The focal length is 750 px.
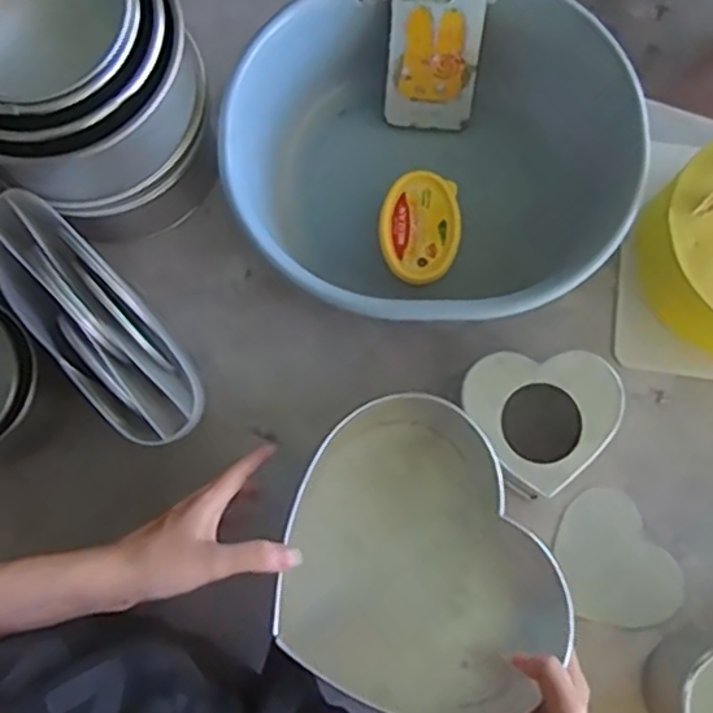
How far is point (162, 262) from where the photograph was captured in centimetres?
65.9

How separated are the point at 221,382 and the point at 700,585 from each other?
0.423 meters

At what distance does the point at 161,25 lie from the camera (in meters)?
0.514

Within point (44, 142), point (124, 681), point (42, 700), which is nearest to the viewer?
point (42, 700)

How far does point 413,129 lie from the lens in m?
0.675

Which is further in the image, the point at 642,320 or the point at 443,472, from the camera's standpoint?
the point at 642,320

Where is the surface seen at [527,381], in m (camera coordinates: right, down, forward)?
(0.128, 0.018, 0.560)

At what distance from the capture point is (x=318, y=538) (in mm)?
570

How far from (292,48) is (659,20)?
112.7cm

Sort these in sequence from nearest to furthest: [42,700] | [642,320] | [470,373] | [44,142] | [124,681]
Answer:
[42,700] < [124,681] < [44,142] < [470,373] < [642,320]

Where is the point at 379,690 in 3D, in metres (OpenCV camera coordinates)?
(0.017, 0.234, 0.538)

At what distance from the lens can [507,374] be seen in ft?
1.837

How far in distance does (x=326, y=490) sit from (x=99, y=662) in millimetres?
211

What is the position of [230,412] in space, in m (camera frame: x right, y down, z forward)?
(-0.107, 0.047, 0.641)

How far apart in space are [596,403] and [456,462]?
11.3 cm

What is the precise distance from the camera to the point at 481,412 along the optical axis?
1.824 ft

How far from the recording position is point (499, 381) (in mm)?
560

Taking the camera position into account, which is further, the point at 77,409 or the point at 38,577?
the point at 77,409

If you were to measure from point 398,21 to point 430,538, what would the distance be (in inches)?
16.27

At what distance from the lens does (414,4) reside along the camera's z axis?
59.7 centimetres

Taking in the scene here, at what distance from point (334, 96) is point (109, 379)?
32.2cm

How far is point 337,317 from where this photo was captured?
666 mm

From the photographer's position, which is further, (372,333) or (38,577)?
(372,333)
